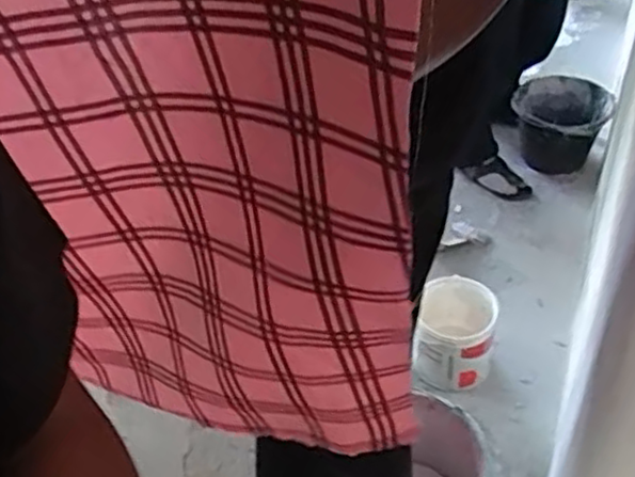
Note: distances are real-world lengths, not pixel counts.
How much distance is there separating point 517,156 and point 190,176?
215.2 cm

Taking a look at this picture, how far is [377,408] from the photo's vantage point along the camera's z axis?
0.550 metres

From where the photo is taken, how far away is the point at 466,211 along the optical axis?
91.07 inches

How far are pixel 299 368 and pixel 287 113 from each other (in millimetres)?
204

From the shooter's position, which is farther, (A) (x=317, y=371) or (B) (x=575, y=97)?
(B) (x=575, y=97)

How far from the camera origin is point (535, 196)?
227.8 centimetres

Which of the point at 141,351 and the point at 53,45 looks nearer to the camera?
the point at 53,45

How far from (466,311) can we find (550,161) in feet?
2.636

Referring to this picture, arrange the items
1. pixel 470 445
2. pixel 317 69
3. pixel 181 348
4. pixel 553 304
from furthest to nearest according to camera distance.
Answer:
1. pixel 553 304
2. pixel 470 445
3. pixel 181 348
4. pixel 317 69

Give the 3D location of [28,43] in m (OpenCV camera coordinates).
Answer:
(-0.150, -0.101, 0.383)

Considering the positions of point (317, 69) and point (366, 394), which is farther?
point (366, 394)

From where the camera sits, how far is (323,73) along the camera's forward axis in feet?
1.104

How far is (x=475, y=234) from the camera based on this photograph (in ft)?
7.028

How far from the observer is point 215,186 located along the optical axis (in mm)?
442

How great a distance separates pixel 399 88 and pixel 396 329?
0.195 meters

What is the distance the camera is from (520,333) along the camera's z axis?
1.996m

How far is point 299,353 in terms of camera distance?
48.8cm

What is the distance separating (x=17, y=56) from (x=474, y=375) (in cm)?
150.5

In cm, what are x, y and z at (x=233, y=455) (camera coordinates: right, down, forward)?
(-18.5, 47.5, 162.3)

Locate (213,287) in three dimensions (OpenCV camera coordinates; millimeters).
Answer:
(-71, 33, 505)

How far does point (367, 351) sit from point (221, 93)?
0.195 meters

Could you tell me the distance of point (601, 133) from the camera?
2603mm

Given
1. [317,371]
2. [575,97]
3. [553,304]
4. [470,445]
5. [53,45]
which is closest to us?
[53,45]
